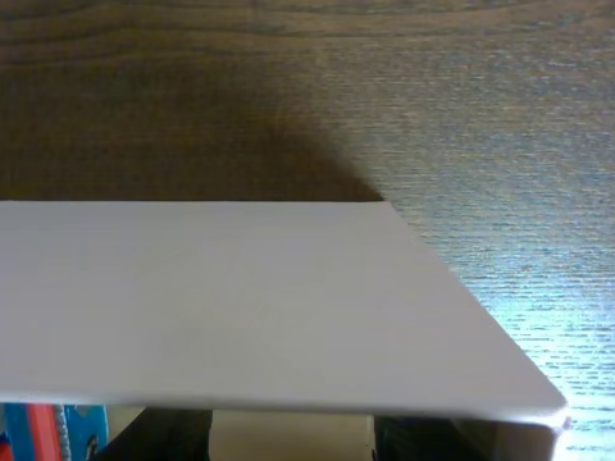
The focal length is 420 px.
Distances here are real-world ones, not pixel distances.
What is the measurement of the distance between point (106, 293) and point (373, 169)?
9.7cm

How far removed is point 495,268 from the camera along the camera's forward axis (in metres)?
0.155

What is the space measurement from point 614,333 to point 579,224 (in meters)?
0.047

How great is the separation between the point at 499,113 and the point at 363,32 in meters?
0.051

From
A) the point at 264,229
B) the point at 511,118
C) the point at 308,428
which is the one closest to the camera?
the point at 264,229

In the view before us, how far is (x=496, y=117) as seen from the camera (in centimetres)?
13.9

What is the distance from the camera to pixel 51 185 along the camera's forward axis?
143 mm

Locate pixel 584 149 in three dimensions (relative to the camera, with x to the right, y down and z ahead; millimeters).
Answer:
(92, -27, 143)

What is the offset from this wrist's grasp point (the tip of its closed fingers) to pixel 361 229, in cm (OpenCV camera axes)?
(2.1, -3.5, 2.2)

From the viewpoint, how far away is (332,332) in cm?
6.5

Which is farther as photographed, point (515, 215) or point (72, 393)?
point (515, 215)

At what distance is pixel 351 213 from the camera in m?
0.133

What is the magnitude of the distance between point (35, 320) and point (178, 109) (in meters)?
0.091

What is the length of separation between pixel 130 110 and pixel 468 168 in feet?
0.381

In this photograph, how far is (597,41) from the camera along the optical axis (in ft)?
0.437

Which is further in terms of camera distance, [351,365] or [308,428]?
[308,428]

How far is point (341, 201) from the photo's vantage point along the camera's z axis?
147 mm

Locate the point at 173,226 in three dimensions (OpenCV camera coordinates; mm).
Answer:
(-38, -1, 117)

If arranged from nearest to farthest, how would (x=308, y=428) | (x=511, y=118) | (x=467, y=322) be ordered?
(x=467, y=322), (x=511, y=118), (x=308, y=428)

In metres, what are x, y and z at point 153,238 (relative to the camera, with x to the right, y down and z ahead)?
(-0.040, 0.002, 0.106)

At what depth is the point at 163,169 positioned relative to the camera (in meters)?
0.142

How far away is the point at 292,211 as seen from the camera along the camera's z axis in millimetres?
134

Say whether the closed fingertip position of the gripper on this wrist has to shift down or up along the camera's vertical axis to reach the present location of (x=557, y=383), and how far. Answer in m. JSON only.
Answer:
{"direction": "down", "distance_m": 0.026}

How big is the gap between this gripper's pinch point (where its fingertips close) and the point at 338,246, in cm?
3.5

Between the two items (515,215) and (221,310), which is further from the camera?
(515,215)

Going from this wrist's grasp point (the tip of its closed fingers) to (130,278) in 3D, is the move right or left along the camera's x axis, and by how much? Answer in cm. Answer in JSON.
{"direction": "left", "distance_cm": 2.9}

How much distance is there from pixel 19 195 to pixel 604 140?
203mm
